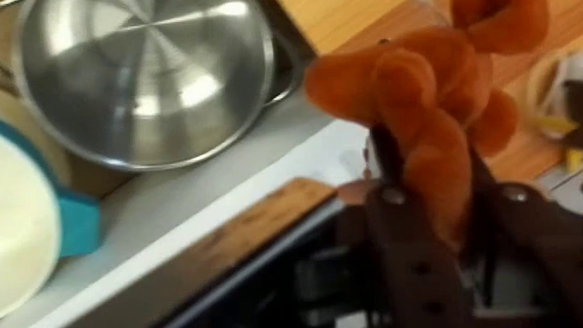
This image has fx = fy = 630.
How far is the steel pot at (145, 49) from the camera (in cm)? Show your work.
Physical size ≈ 12.3 cm
Edge pixels: (12, 55), (274, 55)
Size in pixels = 274 - 12 = 262 px
Depth = focal length * physical size / size in pixels = 630 * 12.3 / 262 = 29.6 cm
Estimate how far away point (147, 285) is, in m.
0.10
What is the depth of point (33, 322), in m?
0.31
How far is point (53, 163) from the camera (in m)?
0.34
